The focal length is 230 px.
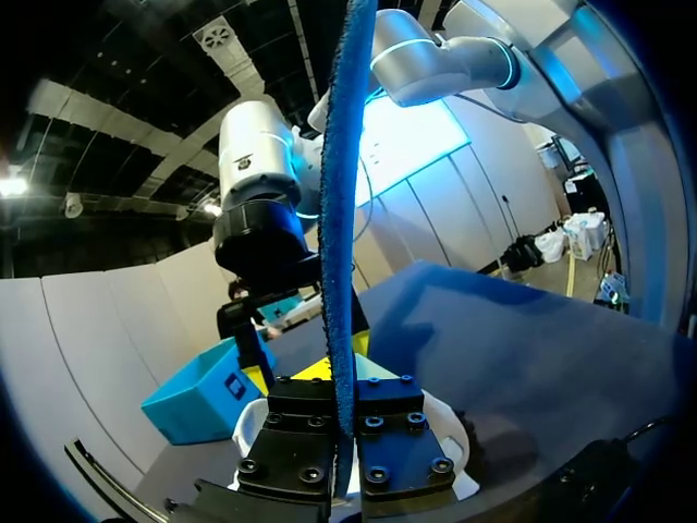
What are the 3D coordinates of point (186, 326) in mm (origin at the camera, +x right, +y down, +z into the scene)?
(-1704, 632, 1972)

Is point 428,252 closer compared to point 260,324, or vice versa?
point 260,324

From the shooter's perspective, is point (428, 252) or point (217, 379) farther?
point (428, 252)

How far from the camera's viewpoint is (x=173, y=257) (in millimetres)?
2134

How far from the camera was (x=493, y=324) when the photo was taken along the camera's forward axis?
1.051 ft

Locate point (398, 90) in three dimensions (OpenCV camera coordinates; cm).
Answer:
(7.7, -26.2, 26.3)

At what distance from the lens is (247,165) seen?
21.1 centimetres

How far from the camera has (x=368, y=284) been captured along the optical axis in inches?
88.96

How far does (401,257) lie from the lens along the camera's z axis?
2.150 meters

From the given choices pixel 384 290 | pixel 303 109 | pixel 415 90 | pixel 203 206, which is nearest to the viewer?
pixel 415 90

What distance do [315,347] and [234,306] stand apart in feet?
1.645

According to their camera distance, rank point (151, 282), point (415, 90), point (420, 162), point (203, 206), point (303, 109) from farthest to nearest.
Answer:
1. point (203, 206)
2. point (303, 109)
3. point (151, 282)
4. point (420, 162)
5. point (415, 90)

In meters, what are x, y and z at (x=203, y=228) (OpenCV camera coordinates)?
(-4.173, -1.130, 5.713)

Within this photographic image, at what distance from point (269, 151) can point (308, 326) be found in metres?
0.791

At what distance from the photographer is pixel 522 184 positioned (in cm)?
181.2

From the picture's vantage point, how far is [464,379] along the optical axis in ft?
0.834

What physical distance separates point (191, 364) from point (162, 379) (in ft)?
5.104

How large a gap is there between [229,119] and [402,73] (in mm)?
258

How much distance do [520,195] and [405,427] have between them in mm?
2668

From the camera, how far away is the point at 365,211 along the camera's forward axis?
6.900 feet

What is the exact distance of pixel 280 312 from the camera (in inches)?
72.16

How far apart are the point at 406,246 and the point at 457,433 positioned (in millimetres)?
2087

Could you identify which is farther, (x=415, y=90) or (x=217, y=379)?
(x=217, y=379)
